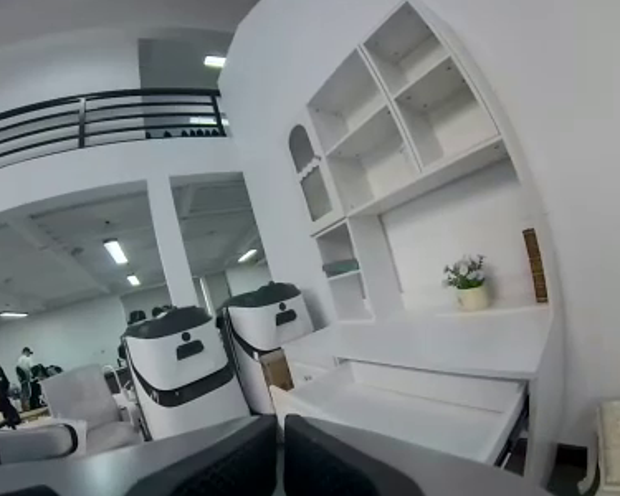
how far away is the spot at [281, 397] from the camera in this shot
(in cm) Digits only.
62
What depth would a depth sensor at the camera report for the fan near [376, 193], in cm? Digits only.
Not in frame
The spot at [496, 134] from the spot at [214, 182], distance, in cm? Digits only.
264
